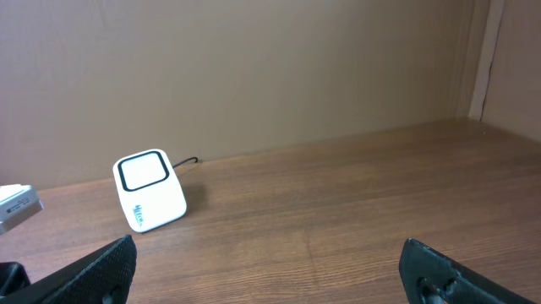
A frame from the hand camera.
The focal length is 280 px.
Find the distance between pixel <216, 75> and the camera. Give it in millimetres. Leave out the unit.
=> 572
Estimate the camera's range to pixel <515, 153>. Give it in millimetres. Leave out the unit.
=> 496
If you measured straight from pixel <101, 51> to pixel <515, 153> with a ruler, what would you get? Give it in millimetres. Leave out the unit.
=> 802
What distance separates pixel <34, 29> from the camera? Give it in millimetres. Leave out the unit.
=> 500
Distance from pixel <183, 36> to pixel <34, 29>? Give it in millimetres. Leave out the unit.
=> 268
